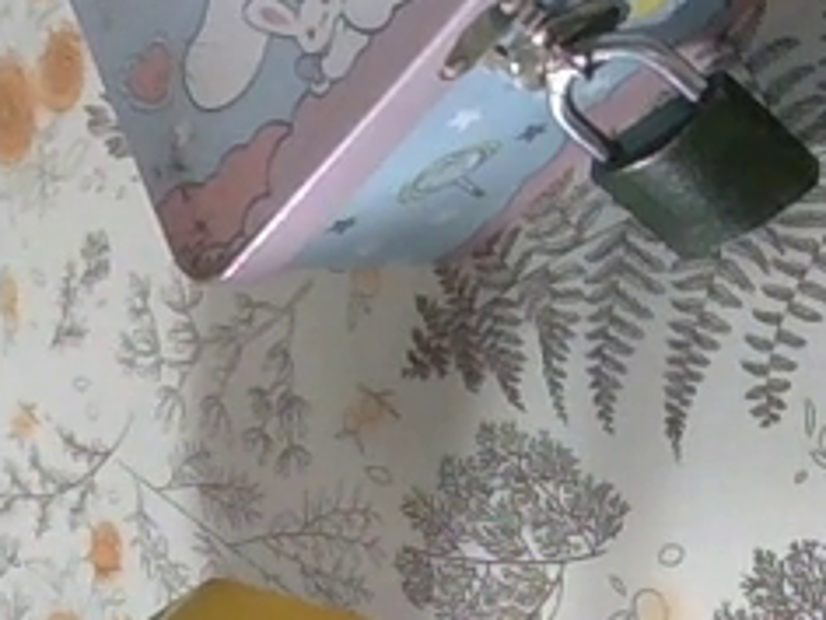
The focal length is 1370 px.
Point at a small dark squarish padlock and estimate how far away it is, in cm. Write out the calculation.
Pixel: (712, 166)
Edges: (591, 170), (681, 53)
Size in pixels = √((681 − 591)² + (170 − 53)²) = 148 px
Physical size ≈ 2.9 cm
Depth = focal length × physical size ÷ size in pixels = 1370 × 2.9 ÷ 148 = 26.8 cm
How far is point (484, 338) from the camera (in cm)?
32.7
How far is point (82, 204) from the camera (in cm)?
46.3
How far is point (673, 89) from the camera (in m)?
0.248
